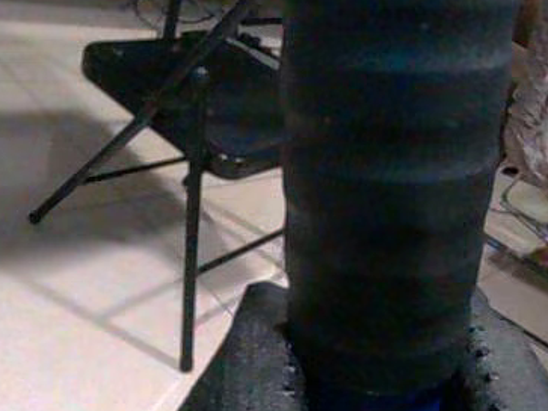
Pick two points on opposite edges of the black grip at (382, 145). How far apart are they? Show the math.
Physical size ≈ 2.2 cm
Endpoints: (289, 145), (498, 145)
Apparent size = 498 - 289 = 209 px
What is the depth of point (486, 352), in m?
0.075
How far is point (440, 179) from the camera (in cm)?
6.0
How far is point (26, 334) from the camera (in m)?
0.903
